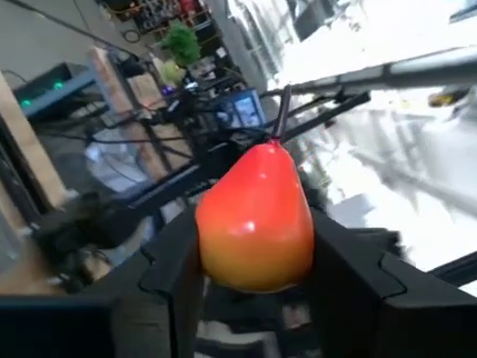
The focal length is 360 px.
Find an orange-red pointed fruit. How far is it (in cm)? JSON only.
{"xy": [254, 220], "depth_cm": 7.8}
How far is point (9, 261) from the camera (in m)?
0.396
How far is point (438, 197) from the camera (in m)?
3.270
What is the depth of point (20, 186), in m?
0.668
